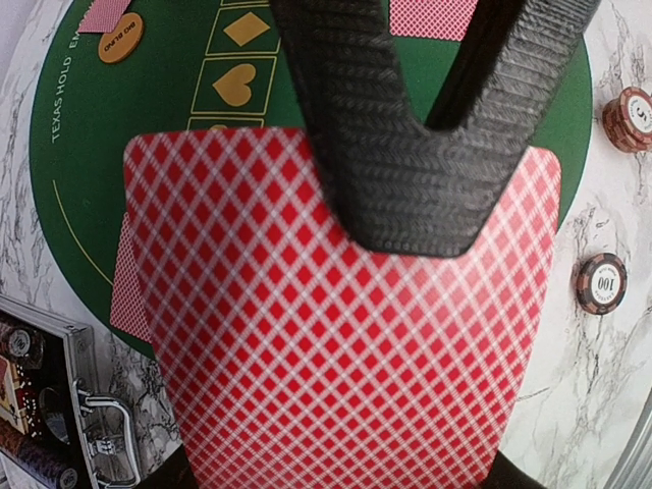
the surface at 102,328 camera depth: 22.9 centimetres.
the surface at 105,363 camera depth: 23.1 centimetres.
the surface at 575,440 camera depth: 18.7 centimetres.
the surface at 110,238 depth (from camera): 22.1 centimetres.
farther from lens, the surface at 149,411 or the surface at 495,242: The surface at 149,411.
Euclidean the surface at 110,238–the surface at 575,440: 38.2 centimetres.
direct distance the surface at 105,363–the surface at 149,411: 5.4 centimetres.
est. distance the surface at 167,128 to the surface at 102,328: 16.4 centimetres.
